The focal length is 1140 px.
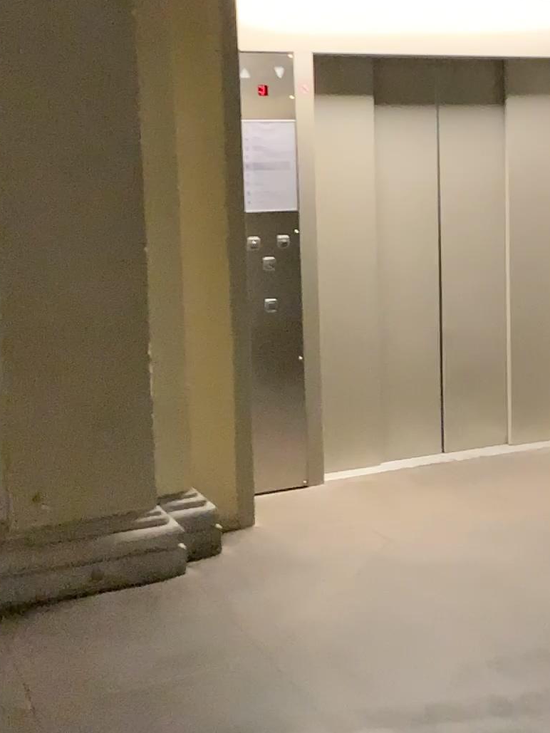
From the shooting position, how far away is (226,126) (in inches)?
188

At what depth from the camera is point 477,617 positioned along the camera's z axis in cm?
393

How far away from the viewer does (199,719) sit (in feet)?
10.9

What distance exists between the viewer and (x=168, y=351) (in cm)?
470

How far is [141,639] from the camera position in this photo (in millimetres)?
3921

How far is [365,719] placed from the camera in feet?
10.7

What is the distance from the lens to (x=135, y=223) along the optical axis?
14.4 ft

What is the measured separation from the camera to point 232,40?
4811 millimetres

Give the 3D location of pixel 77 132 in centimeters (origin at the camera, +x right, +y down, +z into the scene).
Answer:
(-73, -87, 422)

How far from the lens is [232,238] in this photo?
16.0 ft

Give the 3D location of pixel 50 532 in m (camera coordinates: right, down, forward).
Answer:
(-0.84, 0.62, 4.41)
